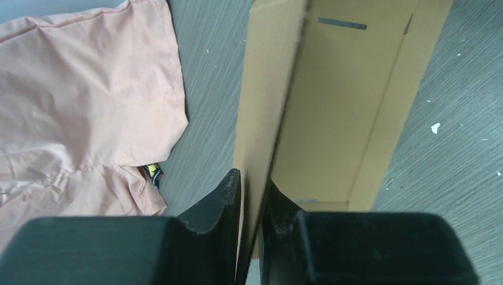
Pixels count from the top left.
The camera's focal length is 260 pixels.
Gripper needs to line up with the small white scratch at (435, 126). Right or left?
right
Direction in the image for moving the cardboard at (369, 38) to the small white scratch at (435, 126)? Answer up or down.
down
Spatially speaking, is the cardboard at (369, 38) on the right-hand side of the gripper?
yes
